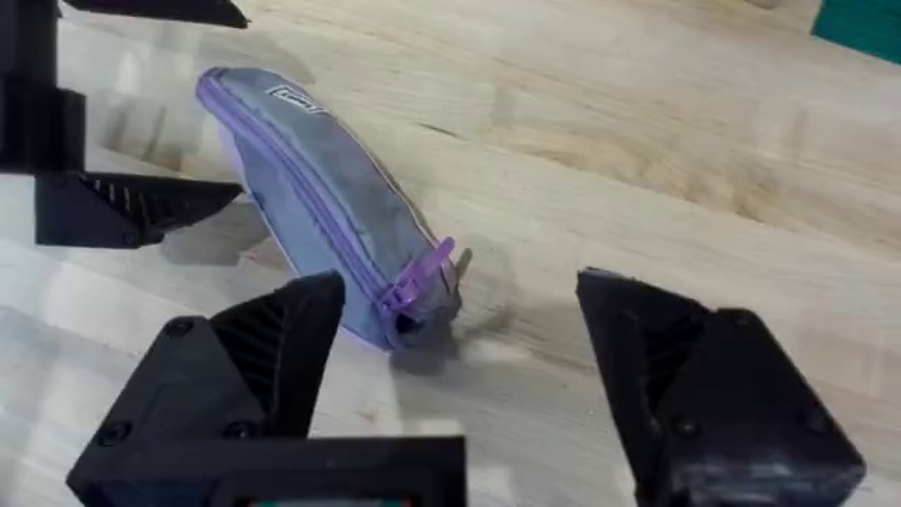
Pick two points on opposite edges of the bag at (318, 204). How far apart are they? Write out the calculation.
Physical size ≈ 8.1 cm
Opposite edges: (279, 243), (370, 155)
Apparent size = √((370 − 279)² + (243 − 155)²) = 127 px
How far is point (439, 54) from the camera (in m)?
0.39
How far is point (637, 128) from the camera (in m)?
0.37
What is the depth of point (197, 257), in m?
0.38
